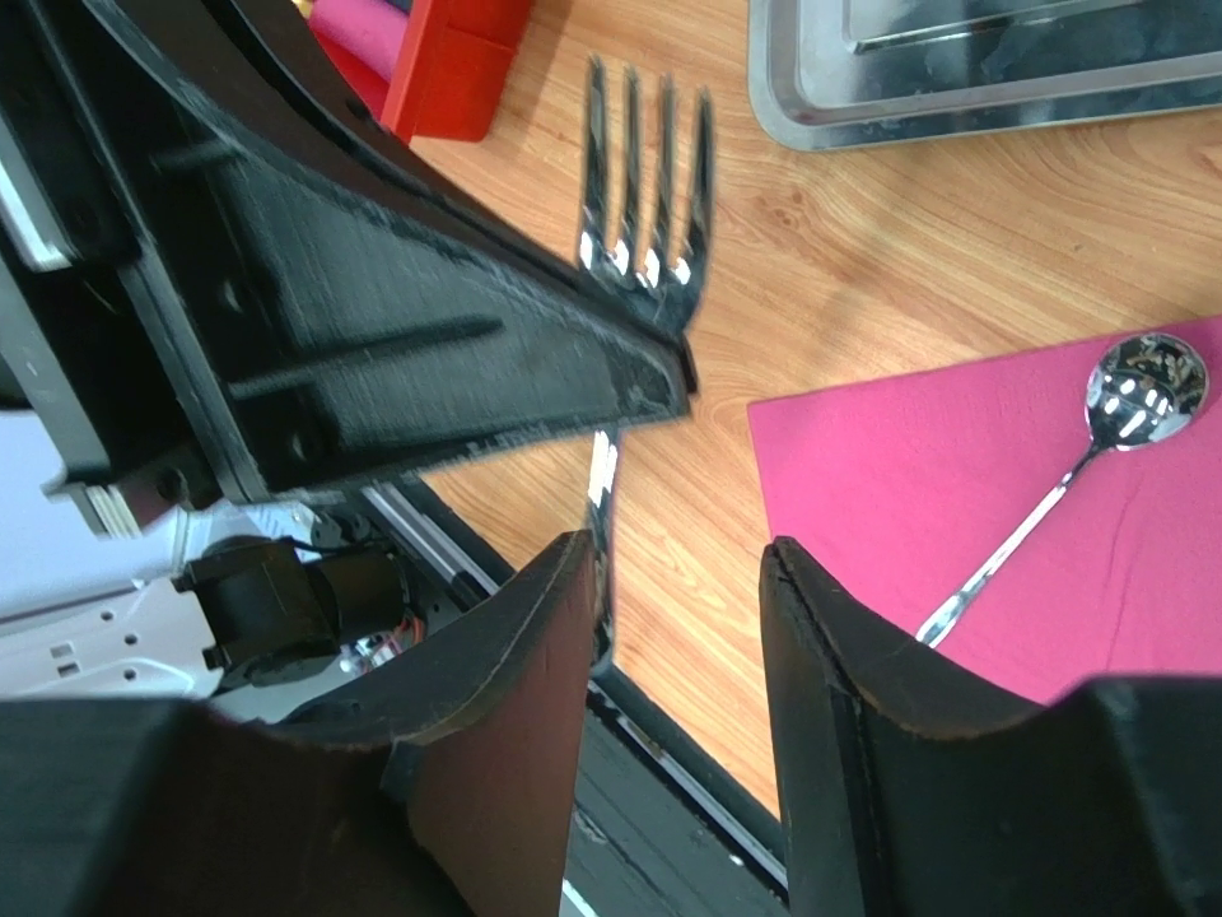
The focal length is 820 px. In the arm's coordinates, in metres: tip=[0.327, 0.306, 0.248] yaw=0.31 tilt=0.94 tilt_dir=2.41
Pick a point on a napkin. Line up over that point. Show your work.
Napkin: at (915, 460)
Where the gripper would land: (1002, 444)
Offset right in the picture: about -0.036 m
Offset up in the picture: about -0.008 m
Picture right, in the arm's axes = (cos(yaw), sin(yaw)) = (cos(0.31), sin(0.31)) = (0.952, 0.305)
Picture up, in the arm's axes = (-sin(yaw), cos(yaw)) = (-0.305, 0.952)
Move = offset right * picture right + offset up * picture up = -0.036 * (0.952, 0.305) + (-0.008) * (-0.305, 0.952) = (-0.032, -0.019) m
Goal = tip + move = (0.327, 0.306) + (-0.032, -0.019) = (0.295, 0.287) m
Distance to move = sqrt((-0.032)^2 + (-0.019)^2) = 0.037 m
Lined up already (within 0.02 m)? 0.037 >= 0.02, so no
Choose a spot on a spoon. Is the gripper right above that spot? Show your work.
Spoon: at (1147, 383)
Where the gripper would land: (1002, 444)
Offset right in the picture: about 0.053 m
Offset up in the picture: about 0.026 m
Picture right, in the arm's axes = (cos(yaw), sin(yaw)) = (cos(0.31), sin(0.31)) = (0.952, 0.305)
Picture up, in the arm's axes = (-sin(yaw), cos(yaw)) = (-0.305, 0.952)
Move = offset right * picture right + offset up * picture up = 0.053 * (0.952, 0.305) + 0.026 * (-0.305, 0.952) = (0.043, 0.041) m
Goal = tip + move = (0.327, 0.306) + (0.043, 0.041) = (0.370, 0.347) m
Distance to move = sqrt(0.043^2 + 0.041^2) = 0.059 m
Lined up (within 0.02 m)? 0.059 >= 0.02, so no
